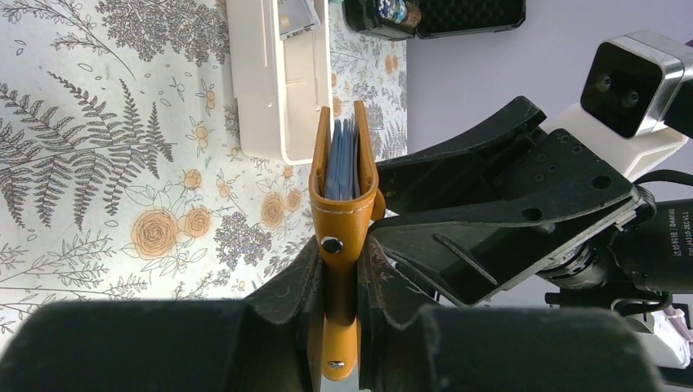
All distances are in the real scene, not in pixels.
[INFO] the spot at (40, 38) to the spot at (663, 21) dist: 0.865 m
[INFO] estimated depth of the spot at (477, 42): 0.747 m
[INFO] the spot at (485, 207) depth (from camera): 0.172 m
